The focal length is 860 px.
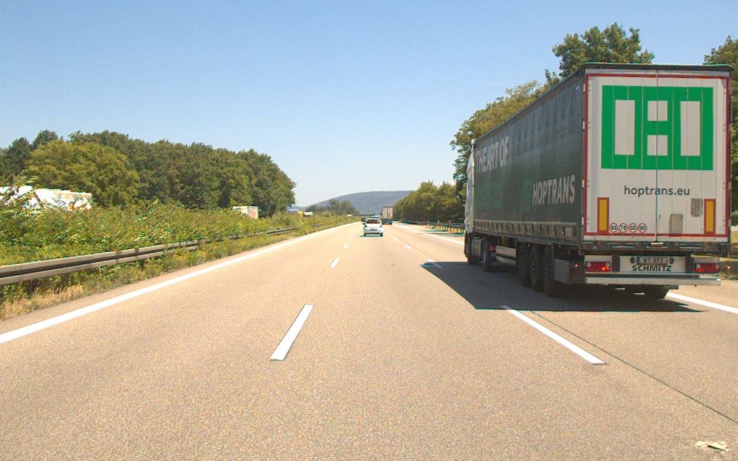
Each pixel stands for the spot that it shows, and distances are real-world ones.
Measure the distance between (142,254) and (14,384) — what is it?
15.8 meters

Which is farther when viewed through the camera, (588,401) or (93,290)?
(93,290)

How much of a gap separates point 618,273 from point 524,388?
627 cm

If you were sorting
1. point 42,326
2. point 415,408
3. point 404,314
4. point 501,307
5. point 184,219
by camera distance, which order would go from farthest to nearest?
point 184,219 > point 501,307 > point 404,314 > point 42,326 > point 415,408

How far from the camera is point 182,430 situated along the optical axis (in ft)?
20.8

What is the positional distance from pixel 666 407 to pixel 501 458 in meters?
2.20

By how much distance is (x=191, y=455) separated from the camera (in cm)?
570

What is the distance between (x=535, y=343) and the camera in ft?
34.8

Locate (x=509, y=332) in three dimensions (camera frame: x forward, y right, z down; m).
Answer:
(11.72, 1.92, 1.33)

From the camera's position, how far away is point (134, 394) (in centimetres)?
763

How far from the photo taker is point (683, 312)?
45.9ft

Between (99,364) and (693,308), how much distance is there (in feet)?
33.4

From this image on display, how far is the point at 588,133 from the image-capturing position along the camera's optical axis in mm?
13962

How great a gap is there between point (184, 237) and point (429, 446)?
2366cm

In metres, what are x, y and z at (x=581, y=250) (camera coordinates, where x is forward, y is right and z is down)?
(15.35, 3.82, 0.34)

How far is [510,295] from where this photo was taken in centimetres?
1753

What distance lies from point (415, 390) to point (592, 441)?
7.16ft

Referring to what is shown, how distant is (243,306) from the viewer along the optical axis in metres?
15.2

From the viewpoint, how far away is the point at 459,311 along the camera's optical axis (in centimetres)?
1452

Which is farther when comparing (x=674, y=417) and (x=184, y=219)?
(x=184, y=219)

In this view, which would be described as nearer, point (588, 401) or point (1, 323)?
point (588, 401)

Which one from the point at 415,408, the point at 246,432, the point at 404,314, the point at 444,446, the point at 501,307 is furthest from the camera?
the point at 501,307

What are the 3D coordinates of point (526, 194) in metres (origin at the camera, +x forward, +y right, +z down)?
(19.42, 3.57, -0.78)
